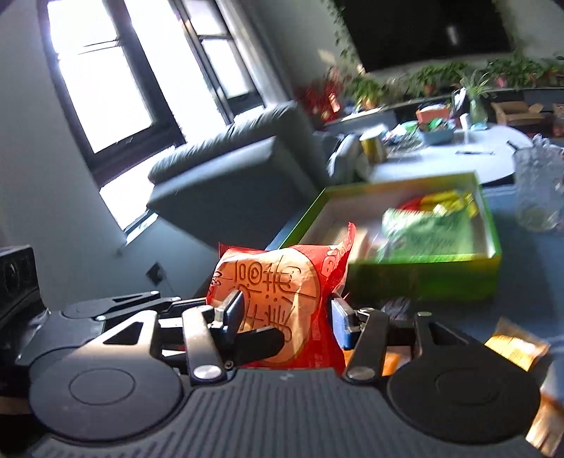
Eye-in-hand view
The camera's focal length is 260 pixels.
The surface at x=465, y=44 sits 1.35 m from the camera.
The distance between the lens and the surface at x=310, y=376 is 0.06 m.
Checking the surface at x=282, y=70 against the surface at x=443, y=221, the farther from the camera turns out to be the surface at x=282, y=70.
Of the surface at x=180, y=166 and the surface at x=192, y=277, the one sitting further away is the surface at x=192, y=277.
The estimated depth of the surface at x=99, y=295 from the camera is 0.80 m.
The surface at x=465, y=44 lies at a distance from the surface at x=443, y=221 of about 2.34 m.
